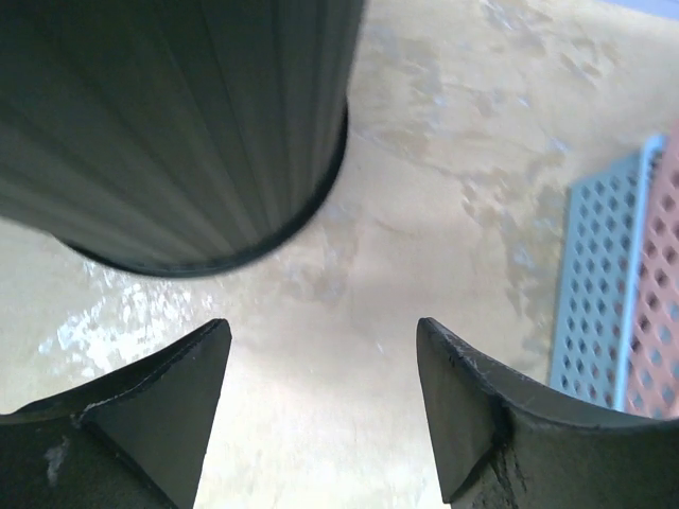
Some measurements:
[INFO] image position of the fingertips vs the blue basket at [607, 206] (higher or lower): Lower
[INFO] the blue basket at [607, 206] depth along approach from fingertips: 143 mm
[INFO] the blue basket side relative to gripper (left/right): Right
